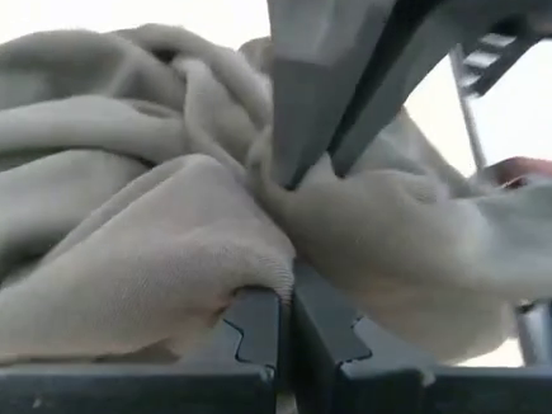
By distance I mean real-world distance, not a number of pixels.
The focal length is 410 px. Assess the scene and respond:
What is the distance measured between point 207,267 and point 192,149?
0.184ft

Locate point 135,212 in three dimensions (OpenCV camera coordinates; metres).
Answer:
(-0.038, 0.002, 0.107)

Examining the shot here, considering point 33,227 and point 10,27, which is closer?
point 33,227

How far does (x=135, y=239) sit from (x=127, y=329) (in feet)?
0.073

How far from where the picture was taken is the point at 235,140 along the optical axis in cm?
14.1

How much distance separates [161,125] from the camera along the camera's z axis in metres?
0.137

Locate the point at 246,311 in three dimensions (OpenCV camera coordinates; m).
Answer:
(-0.006, 0.019, 0.076)

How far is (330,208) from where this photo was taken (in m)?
0.113

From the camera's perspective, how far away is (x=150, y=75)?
0.487 ft

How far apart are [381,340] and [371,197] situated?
0.050 metres

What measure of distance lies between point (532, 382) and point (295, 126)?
0.088m

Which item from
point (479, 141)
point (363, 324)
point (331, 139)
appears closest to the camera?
point (363, 324)

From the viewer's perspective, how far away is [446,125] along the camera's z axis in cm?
44.1

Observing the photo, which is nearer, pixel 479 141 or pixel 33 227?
pixel 33 227

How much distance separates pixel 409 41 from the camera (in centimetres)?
10.9

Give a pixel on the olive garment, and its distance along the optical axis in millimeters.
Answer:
(207,257), 93 millimeters

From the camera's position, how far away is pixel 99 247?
102mm

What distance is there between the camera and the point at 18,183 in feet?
0.417
